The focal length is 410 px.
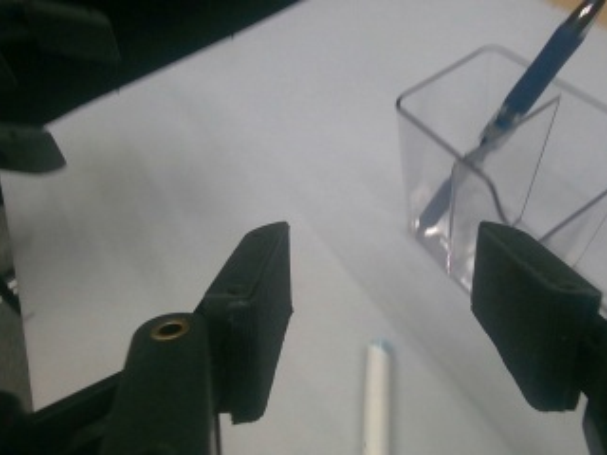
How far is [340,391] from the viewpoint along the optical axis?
219 millimetres

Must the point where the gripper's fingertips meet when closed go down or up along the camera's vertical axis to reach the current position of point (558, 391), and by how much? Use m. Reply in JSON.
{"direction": "down", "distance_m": 0.022}

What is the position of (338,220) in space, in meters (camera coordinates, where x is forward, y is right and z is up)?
(0.281, 0.025, 0.005)

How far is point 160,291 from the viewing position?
283 mm

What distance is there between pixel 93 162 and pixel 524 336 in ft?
1.261

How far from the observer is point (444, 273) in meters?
0.241

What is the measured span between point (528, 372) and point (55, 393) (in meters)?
0.275

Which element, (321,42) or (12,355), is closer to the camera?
(321,42)

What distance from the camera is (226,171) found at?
13.11 inches

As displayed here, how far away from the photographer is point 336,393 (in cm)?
21.9

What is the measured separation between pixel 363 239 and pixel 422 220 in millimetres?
48

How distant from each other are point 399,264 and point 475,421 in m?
0.096

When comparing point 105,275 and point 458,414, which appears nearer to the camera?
point 458,414

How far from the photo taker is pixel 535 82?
174 mm

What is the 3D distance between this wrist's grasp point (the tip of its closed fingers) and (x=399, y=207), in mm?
173

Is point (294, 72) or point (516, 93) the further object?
point (294, 72)

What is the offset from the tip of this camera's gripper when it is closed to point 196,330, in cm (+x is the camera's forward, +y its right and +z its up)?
(-4.5, -3.5, -1.0)

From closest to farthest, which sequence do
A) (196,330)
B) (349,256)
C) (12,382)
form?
(196,330) < (349,256) < (12,382)

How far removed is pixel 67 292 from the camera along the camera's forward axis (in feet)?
0.984

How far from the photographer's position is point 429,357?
8.53 inches

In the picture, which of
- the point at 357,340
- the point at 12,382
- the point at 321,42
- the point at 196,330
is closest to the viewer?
the point at 196,330

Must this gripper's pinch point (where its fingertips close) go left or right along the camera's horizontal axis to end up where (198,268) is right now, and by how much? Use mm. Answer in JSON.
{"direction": "left", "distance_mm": 89}

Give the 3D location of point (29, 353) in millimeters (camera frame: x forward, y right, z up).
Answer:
(279, -175, -81)

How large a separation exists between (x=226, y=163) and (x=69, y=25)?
0.446 ft

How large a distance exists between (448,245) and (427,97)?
0.078 metres

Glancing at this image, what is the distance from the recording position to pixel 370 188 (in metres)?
0.290

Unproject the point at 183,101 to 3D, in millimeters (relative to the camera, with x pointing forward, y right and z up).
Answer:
(398, -112, 119)
